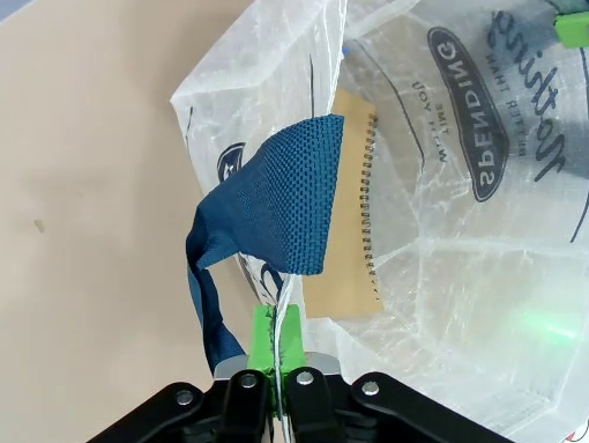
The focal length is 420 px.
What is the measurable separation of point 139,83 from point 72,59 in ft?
0.228

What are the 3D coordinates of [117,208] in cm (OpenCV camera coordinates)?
(-15.7, -1.1, 34.9)

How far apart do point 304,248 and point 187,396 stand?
0.167ft

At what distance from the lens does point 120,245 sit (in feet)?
1.154

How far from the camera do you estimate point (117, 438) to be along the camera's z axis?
85mm

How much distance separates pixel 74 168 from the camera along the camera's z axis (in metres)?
0.333

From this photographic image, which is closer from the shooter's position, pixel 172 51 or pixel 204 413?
pixel 204 413

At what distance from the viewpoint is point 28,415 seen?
1.077 feet

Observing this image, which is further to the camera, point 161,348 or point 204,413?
point 161,348

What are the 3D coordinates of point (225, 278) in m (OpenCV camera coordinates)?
(-0.064, 0.053, 0.384)

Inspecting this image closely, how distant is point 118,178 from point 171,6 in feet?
0.555

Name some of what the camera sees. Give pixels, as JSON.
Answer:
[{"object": "navy strap", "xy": [278, 211]}]

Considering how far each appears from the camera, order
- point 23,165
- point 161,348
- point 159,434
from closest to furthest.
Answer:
point 159,434
point 23,165
point 161,348

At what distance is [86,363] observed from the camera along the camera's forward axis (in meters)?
0.347

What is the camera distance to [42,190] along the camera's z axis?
32.4 cm

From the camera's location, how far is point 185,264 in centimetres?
37.1

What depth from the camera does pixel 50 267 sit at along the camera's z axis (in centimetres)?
33.2

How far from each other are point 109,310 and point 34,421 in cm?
15.3
